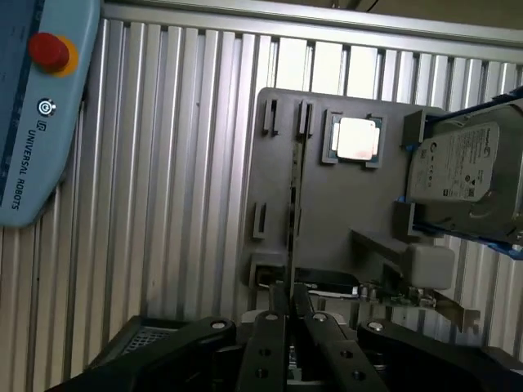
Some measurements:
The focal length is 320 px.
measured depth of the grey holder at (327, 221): 35 cm
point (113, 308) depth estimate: 35 cm
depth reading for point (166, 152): 35 cm
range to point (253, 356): 8 cm
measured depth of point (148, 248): 35 cm
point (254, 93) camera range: 35 cm
